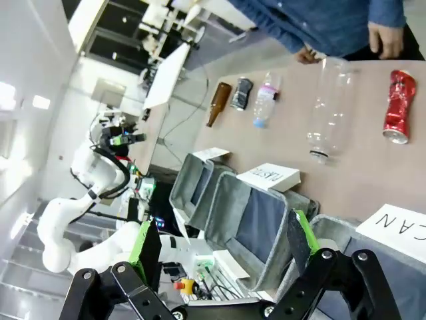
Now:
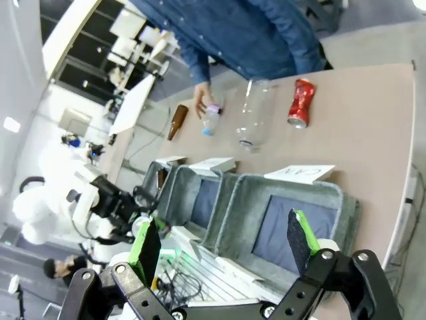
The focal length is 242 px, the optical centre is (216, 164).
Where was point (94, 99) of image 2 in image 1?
[127, 69]
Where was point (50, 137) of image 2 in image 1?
[84, 109]
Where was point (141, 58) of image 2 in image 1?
[175, 25]
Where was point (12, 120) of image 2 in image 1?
[41, 97]
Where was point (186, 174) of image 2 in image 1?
[232, 180]
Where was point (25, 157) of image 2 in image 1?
[58, 131]
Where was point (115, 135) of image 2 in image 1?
[149, 110]
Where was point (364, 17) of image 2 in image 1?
out of view
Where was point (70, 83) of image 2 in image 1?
[102, 55]
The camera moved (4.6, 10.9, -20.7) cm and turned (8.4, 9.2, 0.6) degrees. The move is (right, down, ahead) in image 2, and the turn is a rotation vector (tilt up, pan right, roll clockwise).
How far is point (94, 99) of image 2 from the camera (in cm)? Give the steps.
Match in image 1: (127, 69)
Lens distortion: too large to triangulate
Estimated depth ≈ 494.4 cm
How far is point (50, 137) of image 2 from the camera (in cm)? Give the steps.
Match in image 1: (84, 109)
Lens distortion: too large to triangulate
Estimated depth ≈ 447.3 cm
